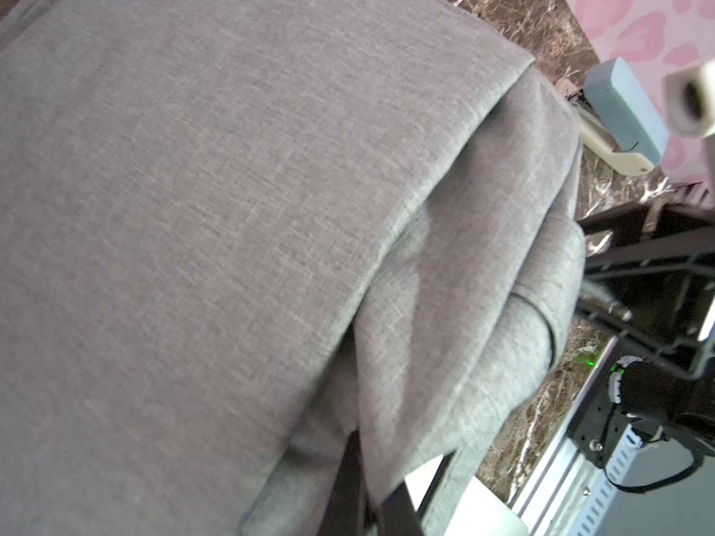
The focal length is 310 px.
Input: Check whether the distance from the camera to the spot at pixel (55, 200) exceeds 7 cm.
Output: Yep.
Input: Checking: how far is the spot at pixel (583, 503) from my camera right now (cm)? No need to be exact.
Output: About 38 cm.
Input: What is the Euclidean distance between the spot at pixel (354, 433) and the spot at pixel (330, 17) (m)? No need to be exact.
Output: About 0.14 m.
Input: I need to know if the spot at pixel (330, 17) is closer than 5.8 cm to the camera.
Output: Nope.
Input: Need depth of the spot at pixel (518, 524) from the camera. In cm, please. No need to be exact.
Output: About 34 cm.
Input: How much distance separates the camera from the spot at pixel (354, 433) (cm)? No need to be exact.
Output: About 9 cm.
